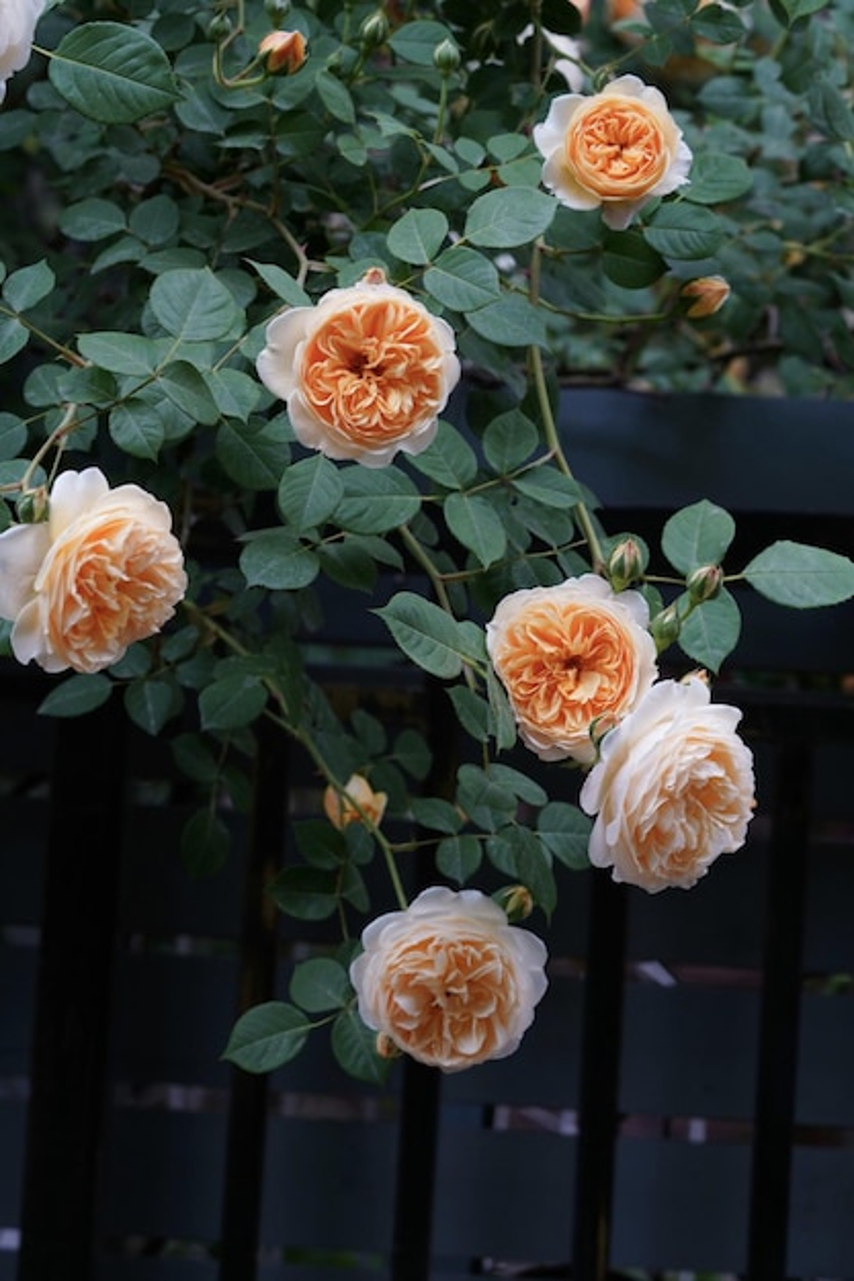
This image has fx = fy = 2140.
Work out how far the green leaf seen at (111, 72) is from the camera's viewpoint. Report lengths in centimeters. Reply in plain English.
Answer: The z-distance from the camera to the green leaf seen at (111, 72) is 89.7 cm.
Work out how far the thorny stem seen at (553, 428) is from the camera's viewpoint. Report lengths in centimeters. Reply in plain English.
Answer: The z-distance from the camera to the thorny stem seen at (553, 428) is 99.3 cm.
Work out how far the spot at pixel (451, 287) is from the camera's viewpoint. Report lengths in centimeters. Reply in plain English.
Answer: The z-distance from the camera to the spot at pixel (451, 287) is 90.2 cm.
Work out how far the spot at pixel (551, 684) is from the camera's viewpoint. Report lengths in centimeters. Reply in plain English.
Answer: The z-distance from the camera to the spot at pixel (551, 684) is 84.3 cm.
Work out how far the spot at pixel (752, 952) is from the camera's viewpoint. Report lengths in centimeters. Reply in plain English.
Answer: The z-distance from the camera to the spot at pixel (752, 952) is 124.2 cm.
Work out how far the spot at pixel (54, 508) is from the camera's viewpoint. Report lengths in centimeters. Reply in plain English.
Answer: The z-distance from the camera to the spot at pixel (54, 508) is 84.1 cm.
